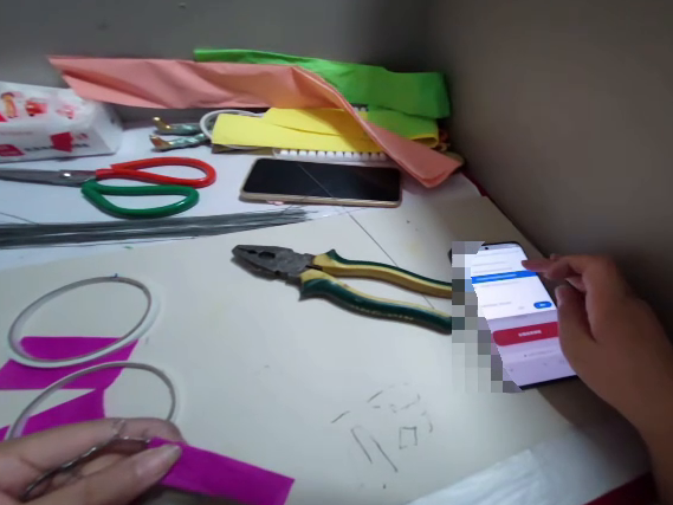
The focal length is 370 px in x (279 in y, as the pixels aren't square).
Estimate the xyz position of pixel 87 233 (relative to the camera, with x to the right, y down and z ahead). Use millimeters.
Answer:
(-218, -26, 402)

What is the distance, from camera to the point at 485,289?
30.7 cm

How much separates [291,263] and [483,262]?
16.8cm

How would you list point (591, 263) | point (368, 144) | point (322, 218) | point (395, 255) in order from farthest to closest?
point (368, 144) > point (322, 218) > point (395, 255) > point (591, 263)

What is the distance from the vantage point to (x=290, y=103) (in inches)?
19.38

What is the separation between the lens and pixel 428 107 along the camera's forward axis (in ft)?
1.36

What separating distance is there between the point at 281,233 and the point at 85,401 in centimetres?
20.0

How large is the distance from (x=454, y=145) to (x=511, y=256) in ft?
0.76

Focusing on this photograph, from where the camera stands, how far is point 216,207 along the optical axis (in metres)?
0.41

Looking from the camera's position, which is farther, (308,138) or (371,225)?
(308,138)

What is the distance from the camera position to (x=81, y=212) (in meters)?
0.42

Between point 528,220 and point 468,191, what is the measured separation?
3.44 inches

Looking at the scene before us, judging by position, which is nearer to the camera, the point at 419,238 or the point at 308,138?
the point at 419,238

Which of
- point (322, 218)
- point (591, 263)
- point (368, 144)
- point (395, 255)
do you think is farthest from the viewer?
point (368, 144)

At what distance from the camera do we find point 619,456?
0.22 meters

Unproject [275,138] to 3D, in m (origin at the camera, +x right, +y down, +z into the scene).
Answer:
(-0.072, -0.187, 0.467)

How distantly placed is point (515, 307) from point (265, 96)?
456 millimetres

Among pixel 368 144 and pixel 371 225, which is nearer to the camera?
pixel 371 225

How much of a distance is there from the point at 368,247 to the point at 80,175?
0.32 metres

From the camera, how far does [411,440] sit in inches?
9.73

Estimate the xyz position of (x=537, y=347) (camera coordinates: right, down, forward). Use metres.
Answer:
(0.155, 0.099, 0.269)

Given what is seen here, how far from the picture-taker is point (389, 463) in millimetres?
242

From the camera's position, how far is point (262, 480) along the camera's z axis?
0.20 metres
